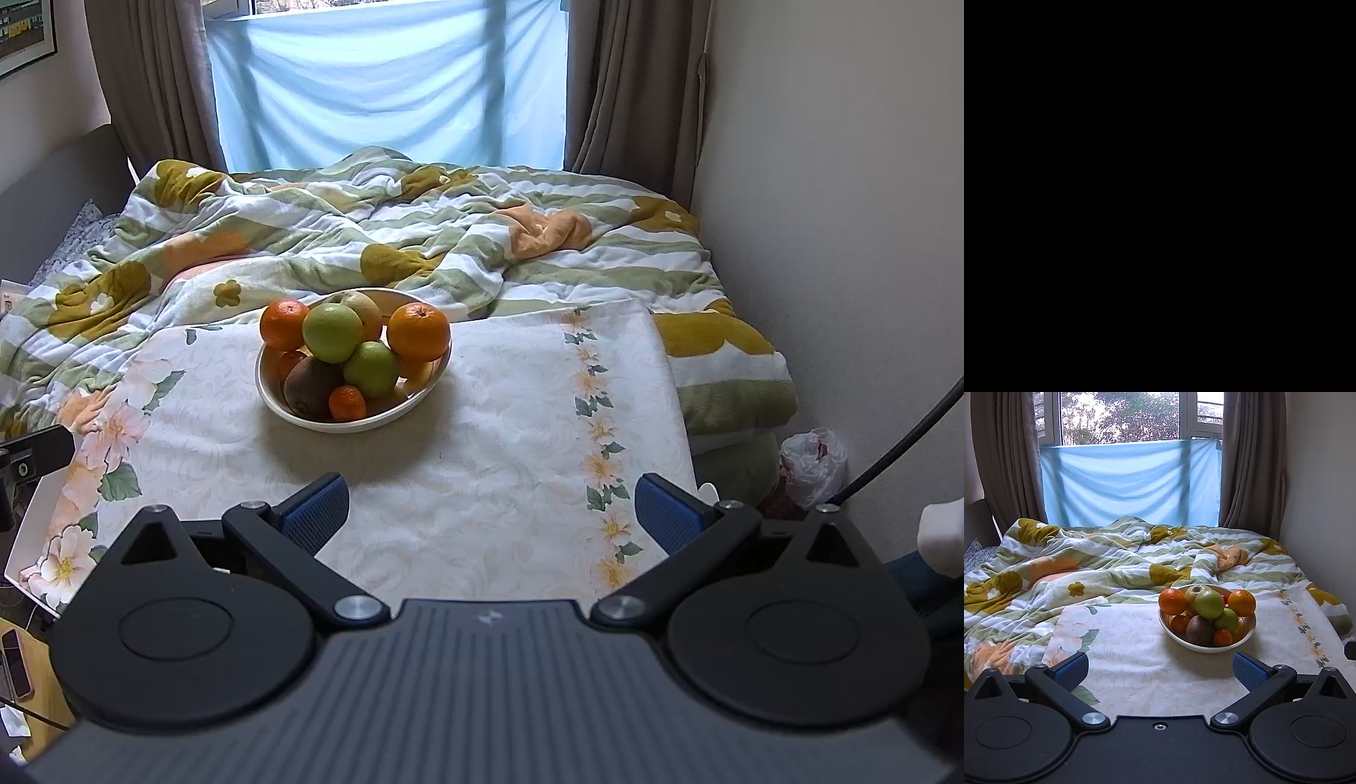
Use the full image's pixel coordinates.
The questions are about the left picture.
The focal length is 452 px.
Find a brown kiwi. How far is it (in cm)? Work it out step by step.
Position in the image: (312, 381)
Edges: (302, 417), (321, 361)
Size in the image = sqrt((321 - 302)^2 + (417 - 361)^2) = 59 px
Physical size ≈ 5.3 cm
Distance from the camera = focal length * physical size / size in the image = 452 * 5.3 / 59 = 40.6 cm
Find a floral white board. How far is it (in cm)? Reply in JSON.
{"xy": [512, 435], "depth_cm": 39.6}
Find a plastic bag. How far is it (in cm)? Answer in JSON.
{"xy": [814, 462], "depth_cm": 65.0}
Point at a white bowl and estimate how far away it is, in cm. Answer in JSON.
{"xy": [265, 386], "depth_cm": 39.2}
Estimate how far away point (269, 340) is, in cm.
40.6
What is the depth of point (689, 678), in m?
0.041
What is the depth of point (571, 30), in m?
1.068
